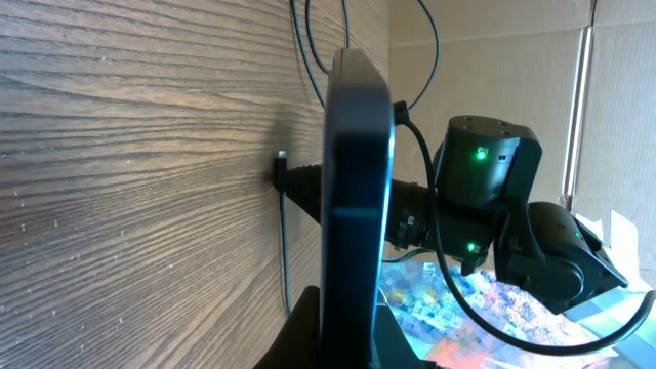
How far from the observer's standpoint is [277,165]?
35.2cm

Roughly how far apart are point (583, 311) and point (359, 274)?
1.004ft

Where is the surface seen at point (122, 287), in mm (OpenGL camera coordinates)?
(-121, -60, -194)

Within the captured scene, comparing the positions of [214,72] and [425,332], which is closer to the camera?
[214,72]

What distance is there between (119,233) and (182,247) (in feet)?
0.17

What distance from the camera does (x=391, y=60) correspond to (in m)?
0.92

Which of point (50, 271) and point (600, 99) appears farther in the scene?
point (600, 99)

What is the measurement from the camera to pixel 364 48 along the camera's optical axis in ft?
2.18

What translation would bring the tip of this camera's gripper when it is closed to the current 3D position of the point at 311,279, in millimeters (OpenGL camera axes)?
(-24, -96, -364)

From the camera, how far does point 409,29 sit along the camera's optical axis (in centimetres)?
88.1

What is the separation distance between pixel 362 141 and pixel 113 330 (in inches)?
8.30

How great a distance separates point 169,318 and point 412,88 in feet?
2.77

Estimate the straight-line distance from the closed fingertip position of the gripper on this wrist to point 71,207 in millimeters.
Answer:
148

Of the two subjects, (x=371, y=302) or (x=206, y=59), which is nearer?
(x=371, y=302)

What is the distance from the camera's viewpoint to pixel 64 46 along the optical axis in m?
0.16

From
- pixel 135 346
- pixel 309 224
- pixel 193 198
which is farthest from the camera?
pixel 309 224

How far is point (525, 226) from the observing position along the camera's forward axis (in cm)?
25.7

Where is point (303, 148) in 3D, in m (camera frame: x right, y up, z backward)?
(-0.031, 0.047, -0.421)

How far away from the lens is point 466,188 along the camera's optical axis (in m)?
0.26

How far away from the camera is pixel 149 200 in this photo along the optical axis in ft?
0.68

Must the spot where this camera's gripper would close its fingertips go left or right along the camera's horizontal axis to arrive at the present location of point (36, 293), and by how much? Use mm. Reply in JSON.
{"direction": "left", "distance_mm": 135}

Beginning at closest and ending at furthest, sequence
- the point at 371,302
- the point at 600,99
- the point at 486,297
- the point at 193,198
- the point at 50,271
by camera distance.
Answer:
1. the point at 371,302
2. the point at 50,271
3. the point at 193,198
4. the point at 600,99
5. the point at 486,297

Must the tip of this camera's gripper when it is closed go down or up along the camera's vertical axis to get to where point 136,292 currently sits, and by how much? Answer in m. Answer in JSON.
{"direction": "down", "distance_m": 0.032}

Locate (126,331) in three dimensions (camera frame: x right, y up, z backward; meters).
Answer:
(-0.121, -0.087, -0.197)

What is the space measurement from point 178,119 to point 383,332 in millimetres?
211

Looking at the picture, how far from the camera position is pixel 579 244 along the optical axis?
250 mm

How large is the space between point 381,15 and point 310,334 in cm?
86.5
